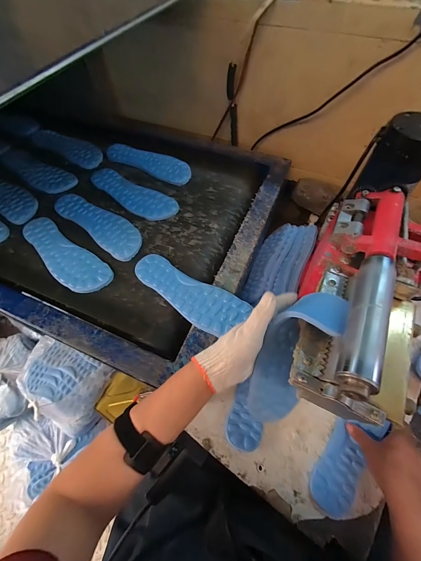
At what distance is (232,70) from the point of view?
533 mm

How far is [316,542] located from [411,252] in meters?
0.43

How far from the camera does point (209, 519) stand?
0.36 metres

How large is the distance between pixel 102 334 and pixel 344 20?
2.160 ft

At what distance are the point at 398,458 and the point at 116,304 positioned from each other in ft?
1.58

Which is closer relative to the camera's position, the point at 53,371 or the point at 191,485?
the point at 191,485

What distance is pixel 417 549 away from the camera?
0.970ft

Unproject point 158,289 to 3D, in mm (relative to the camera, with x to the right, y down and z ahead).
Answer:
(-93, 16, 460)

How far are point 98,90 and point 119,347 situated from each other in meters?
0.69

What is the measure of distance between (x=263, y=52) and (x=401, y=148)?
13.00 inches

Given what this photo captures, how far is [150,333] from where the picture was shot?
0.43 m

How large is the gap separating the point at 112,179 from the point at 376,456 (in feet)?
2.39

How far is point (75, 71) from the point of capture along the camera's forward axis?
2.071ft

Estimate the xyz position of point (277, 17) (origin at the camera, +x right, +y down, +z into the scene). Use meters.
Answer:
(0.119, -0.469, 0.454)

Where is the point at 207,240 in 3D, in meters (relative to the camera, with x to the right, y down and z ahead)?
(-0.006, -0.082, 0.520)

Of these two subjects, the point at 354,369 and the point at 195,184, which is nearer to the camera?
the point at 354,369

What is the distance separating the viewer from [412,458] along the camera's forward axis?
35.8 centimetres

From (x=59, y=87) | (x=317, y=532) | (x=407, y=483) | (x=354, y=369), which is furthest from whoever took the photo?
(x=59, y=87)

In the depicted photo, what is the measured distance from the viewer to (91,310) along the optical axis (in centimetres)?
45.3

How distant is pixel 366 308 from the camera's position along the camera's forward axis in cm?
27.8

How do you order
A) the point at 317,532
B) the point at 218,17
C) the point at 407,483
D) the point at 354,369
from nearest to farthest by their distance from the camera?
1. the point at 354,369
2. the point at 407,483
3. the point at 317,532
4. the point at 218,17

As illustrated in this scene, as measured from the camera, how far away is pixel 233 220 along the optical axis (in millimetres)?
565
